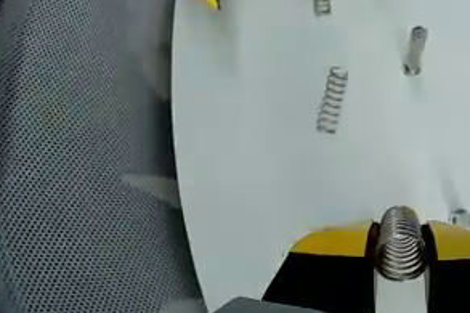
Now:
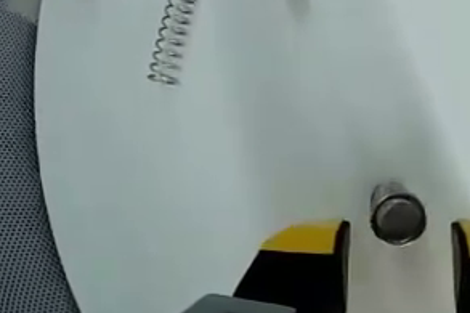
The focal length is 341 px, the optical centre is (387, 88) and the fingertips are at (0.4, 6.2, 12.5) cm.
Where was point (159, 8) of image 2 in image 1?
[316, 80]
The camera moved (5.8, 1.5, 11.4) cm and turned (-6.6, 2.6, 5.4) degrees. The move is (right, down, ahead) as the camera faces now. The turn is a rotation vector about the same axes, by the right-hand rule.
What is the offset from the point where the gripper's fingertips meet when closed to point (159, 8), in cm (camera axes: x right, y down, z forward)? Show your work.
Match in image 1: (316, 80)
Lens distortion: too large to triangulate
Depth by eye ≈ 16.1 cm
Right of the camera ≈ -13.1 cm
Down from the camera ≈ -4.6 cm
From the fingertips = (right, down, depth) − fingertips = (-13.1, -4.6, 16.1) − (0.4, 6.2, 12.5) = (-13.5, -10.8, 3.6) cm
Is that point where the fingertips would close? no
